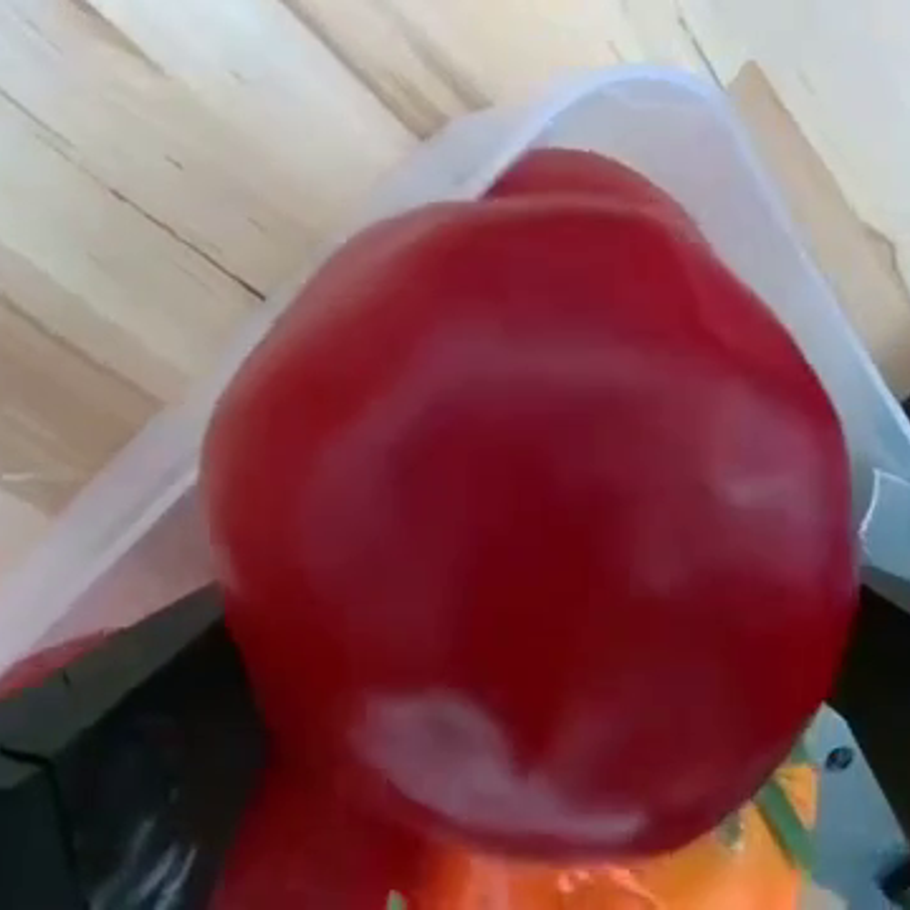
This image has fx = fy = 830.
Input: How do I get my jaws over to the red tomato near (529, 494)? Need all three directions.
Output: Left 0.6 centimeters, up 2.8 centimeters, back 3.0 centimeters.
